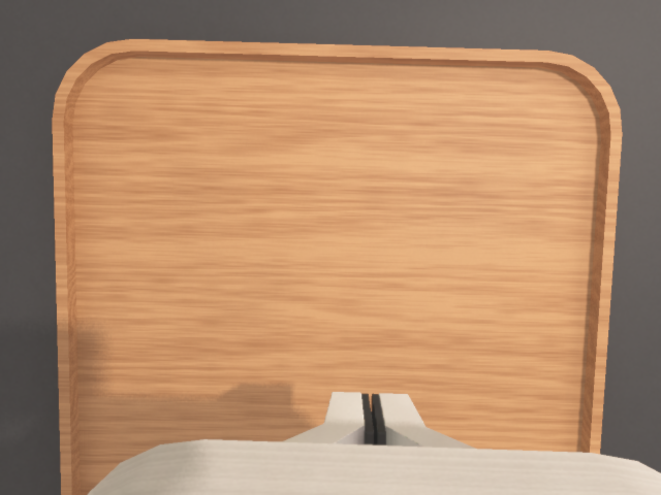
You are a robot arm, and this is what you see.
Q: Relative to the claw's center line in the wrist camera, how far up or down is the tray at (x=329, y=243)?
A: Up by 5.2 centimetres
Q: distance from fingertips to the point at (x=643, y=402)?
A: 19.6 centimetres
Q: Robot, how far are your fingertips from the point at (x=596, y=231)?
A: 17.2 centimetres
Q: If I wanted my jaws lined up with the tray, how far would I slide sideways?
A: Left by 1.6 centimetres
